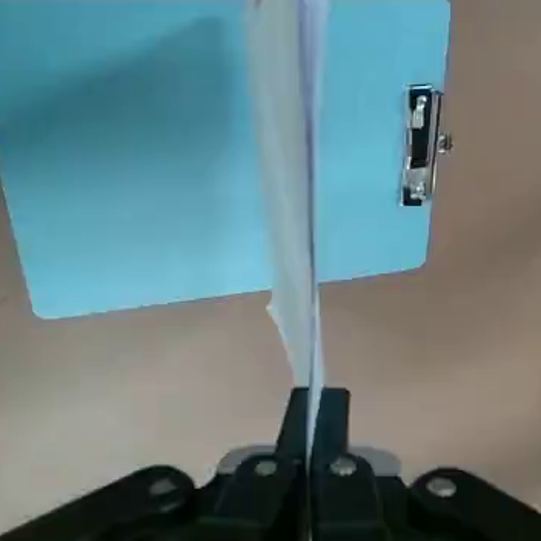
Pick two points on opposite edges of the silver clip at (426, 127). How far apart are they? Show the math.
Actual span ≈ 9.7 cm
Edge pixels: (422, 204), (429, 85)
Span in the image = sqrt((429 - 422)^2 + (204 - 85)^2) = 119 px
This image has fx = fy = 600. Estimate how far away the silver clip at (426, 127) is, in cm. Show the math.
Distance = focal length * actual span / span in the image = 600 * 9.7 / 119 = 48.9 cm
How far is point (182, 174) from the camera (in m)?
0.42
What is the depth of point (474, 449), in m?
0.66
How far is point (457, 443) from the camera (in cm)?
64.5
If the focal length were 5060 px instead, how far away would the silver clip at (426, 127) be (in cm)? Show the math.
Distance = focal length * actual span / span in the image = 5060 * 9.7 / 119 = 412.5 cm
